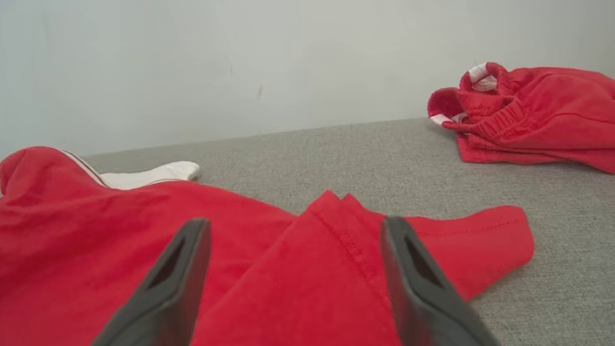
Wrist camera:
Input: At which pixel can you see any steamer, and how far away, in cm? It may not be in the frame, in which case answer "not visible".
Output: not visible
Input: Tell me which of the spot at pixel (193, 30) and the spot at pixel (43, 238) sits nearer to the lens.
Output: the spot at pixel (43, 238)
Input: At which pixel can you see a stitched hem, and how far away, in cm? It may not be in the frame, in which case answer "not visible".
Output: (353, 247), 21.8 cm
